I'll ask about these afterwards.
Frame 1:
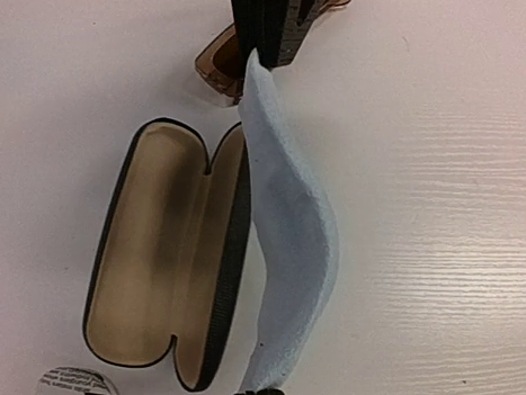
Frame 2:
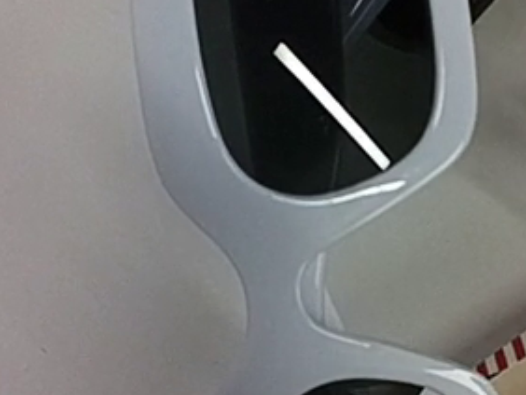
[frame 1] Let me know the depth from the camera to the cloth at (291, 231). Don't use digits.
eleven centimetres

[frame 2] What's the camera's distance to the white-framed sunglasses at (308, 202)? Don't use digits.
eight centimetres

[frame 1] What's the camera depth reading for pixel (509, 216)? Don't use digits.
twenty-two centimetres

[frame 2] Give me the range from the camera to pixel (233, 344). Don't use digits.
thirty centimetres

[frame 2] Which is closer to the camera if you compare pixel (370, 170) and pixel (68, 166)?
pixel (370, 170)

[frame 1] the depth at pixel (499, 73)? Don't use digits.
twenty-six centimetres

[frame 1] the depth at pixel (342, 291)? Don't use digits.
twenty-three centimetres

